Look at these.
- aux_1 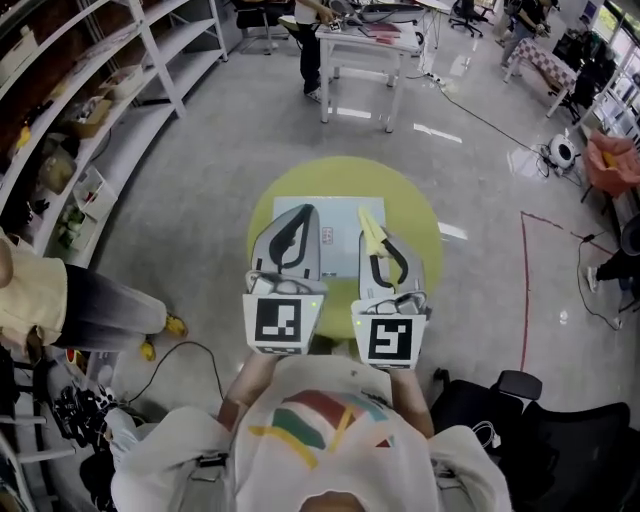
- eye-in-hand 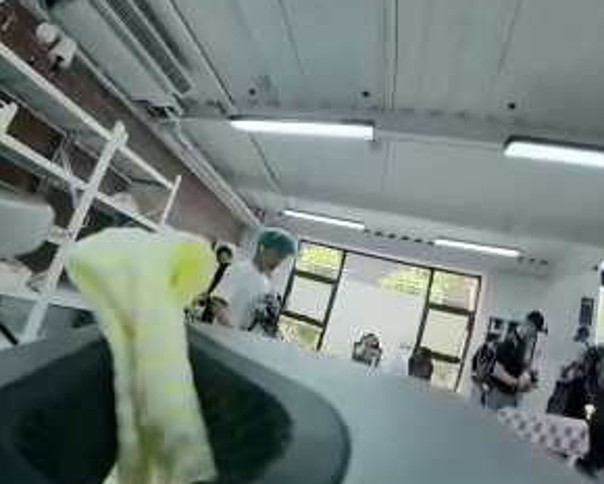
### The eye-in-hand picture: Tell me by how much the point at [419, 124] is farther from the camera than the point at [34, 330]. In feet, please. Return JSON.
{"estimate_ft": 3.4}

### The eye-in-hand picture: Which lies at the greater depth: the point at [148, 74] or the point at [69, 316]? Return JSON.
{"estimate": "point at [69, 316]"}

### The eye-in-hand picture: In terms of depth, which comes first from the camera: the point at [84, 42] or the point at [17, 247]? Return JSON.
{"estimate": "point at [17, 247]"}

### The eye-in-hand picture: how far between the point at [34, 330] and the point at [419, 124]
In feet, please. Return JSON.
{"estimate_ft": 10.7}

